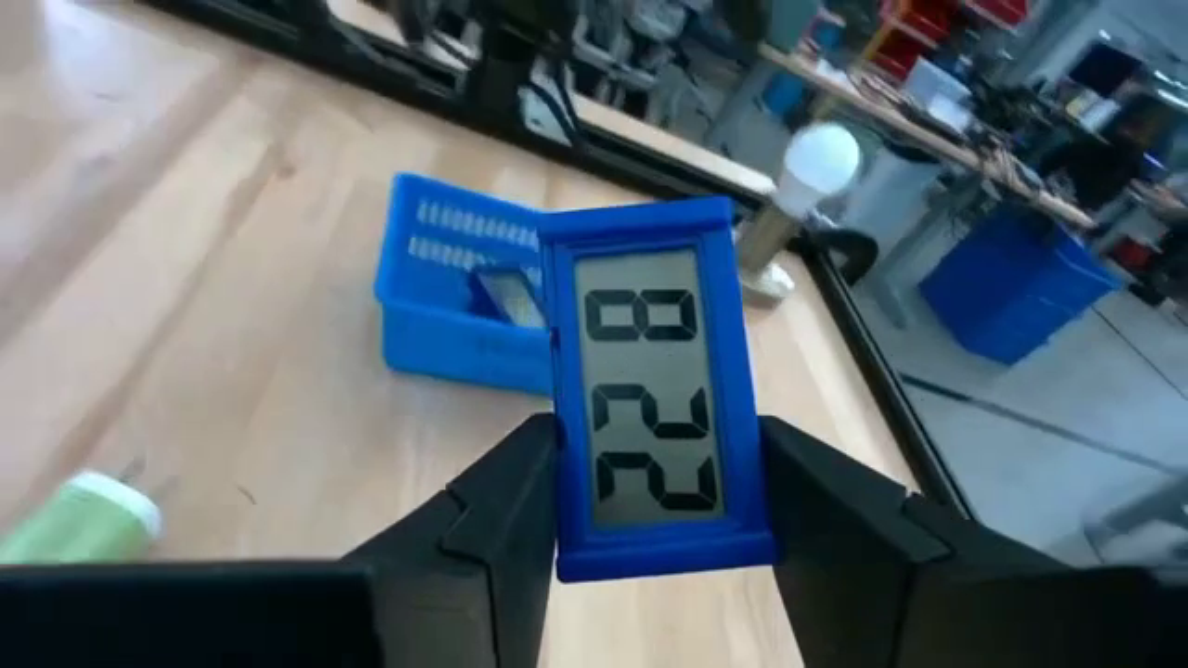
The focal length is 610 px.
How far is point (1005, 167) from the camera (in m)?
2.313
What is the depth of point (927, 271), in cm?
324.9
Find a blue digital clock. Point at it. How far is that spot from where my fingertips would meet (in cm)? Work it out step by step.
Where the fingertips would meet: pixel (655, 440), depth ≈ 10.9 cm
Blue digital clock: pixel (661, 498), depth ≈ 9.6 cm
Ahead = object depth - fingertip depth = 9.6 - 10.9 = -1.3 cm
Right of the fingertips ≈ 0.0 cm
Down from the fingertips ≈ 0.7 cm
Total distance = sqrt(ahead^2 + right^2 + down^2) = sqrt((-1.3)^2 + 0.0^2 + 0.7^2) = 1.5 cm
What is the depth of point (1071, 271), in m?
2.581
